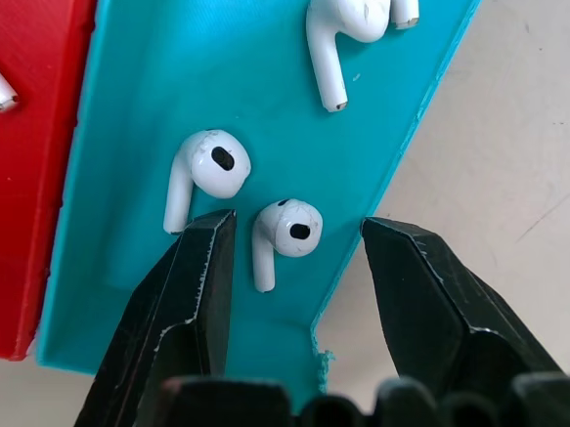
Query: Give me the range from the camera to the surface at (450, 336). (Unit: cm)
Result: The distance between the lens and the surface at (450, 336) is 6.5 centimetres.
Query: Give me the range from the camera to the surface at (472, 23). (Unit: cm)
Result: The distance between the lens and the surface at (472, 23) is 8.9 centimetres.
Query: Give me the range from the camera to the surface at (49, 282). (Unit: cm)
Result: The distance between the lens and the surface at (49, 282) is 8.0 centimetres.
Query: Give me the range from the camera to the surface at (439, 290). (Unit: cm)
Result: The distance between the lens and the surface at (439, 290) is 6.8 centimetres.
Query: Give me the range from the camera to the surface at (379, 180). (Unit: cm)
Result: The distance between the lens and the surface at (379, 180) is 10.1 centimetres.
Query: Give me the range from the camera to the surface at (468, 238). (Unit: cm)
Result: The distance between the lens and the surface at (468, 238) is 11.4 centimetres.
